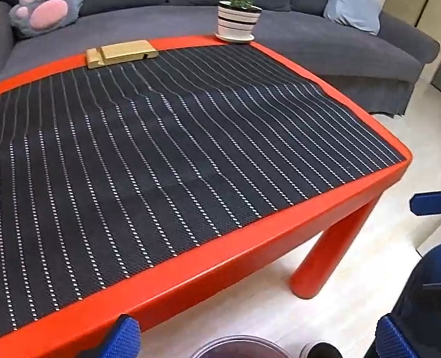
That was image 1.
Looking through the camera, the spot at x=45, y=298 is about 173 millimeters away.
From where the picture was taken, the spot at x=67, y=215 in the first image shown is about 230 millimeters away.
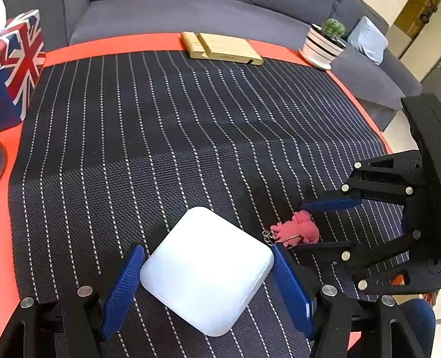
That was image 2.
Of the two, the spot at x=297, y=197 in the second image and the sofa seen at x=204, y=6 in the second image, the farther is the sofa seen at x=204, y=6 in the second image.
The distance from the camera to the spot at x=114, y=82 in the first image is 417 millimeters.
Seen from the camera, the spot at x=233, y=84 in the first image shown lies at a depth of 437 millimeters.
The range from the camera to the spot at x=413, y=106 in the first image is 1911 millimeters.
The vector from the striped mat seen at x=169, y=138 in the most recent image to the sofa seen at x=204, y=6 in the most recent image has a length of 664 millimeters.
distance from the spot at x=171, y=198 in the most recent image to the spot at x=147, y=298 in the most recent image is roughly 81 millimeters
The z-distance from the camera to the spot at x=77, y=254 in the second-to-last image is 204 millimeters.
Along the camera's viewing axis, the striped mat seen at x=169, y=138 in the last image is 201 millimeters out.
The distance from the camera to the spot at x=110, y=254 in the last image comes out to 138 millimeters.
